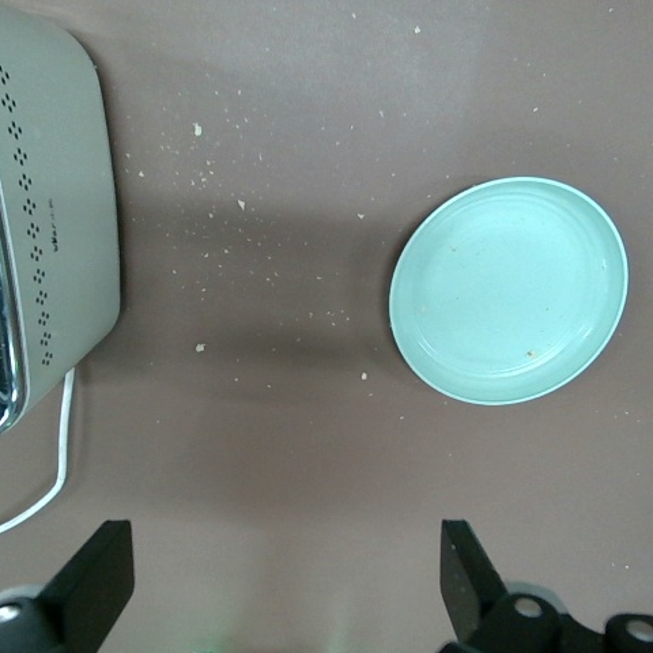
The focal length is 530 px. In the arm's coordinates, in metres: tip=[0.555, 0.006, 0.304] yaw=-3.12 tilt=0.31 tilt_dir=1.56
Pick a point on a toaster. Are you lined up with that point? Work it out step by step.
Toaster: pixel (0, 265)
Going straight down, the gripper lands at: (312, 264)
Gap right in the picture: about -0.155 m
Gap up in the picture: about 0.050 m
Picture right, in the arm's axes = (cos(yaw), sin(yaw)) = (cos(-3.12), sin(-3.12)) = (-1.000, -0.022)
Picture up, in the arm's axes = (-sin(yaw), cos(yaw)) = (0.022, -1.000)
Move = gap right * picture right + gap up * picture up = -0.155 * (-1.000, -0.022) + 0.050 * (0.022, -1.000) = (0.156, -0.047) m
New position = tip + move = (0.555, 0.006) + (0.156, -0.047) = (0.711, -0.041) m
Distance to move = sqrt(0.156^2 + (-0.047)^2) = 0.163 m
Lined up (within 0.02 m)? 0.163 >= 0.02, so no
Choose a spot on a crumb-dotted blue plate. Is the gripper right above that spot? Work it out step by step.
Crumb-dotted blue plate: pixel (509, 291)
Going straight down, the gripper lands at: (312, 264)
Gap right in the picture: about 0.171 m
Gap up in the picture: about -0.027 m
Picture right, in the arm's axes = (cos(yaw), sin(yaw)) = (cos(-3.12), sin(-3.12)) = (-1.000, -0.022)
Picture up, in the arm's axes = (-sin(yaw), cos(yaw)) = (0.022, -1.000)
Move = gap right * picture right + gap up * picture up = 0.171 * (-1.000, -0.022) + (-0.027) * (0.022, -1.000) = (-0.172, 0.023) m
New position = tip + move = (0.555, 0.006) + (-0.172, 0.023) = (0.383, 0.029) m
Distance to move = sqrt((-0.172)^2 + 0.023^2) = 0.174 m
Lined up (within 0.02 m)? 0.174 >= 0.02, so no
